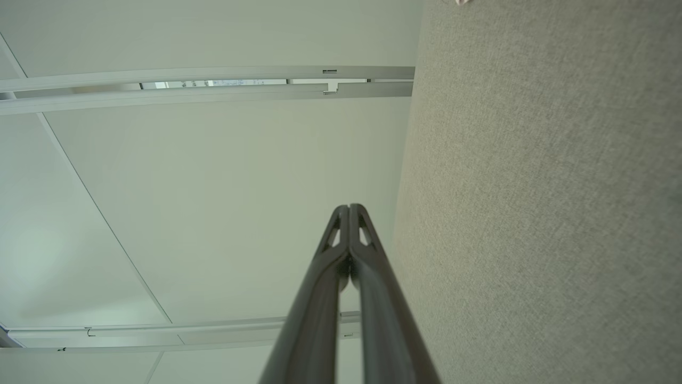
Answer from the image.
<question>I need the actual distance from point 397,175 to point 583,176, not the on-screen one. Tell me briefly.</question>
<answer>My estimate is 27.3in.</answer>
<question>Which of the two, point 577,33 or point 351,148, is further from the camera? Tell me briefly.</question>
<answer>Point 351,148.</answer>
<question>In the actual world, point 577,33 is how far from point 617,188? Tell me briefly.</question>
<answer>Best guess: 3.2in.</answer>
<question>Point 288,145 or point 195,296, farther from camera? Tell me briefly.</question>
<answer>It's point 195,296.</answer>
